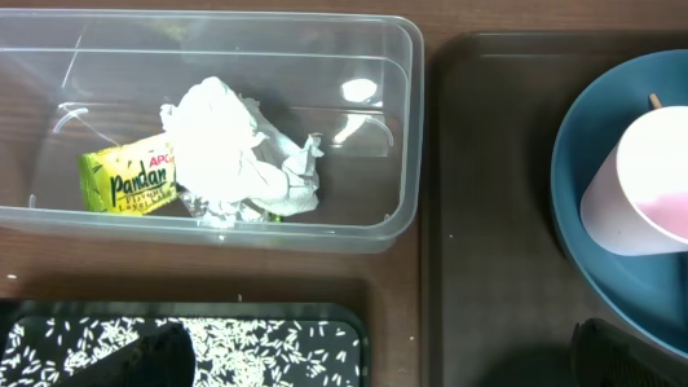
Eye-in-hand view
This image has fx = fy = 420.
**With zero at the image's left edge, would a horizontal ruler reading at the white-pink cup exceed one at the yellow-green wrapper?**
yes

**Relative to the yellow-green wrapper, which way, left or right in the camera view, is the gripper's sideways misalignment?**
right

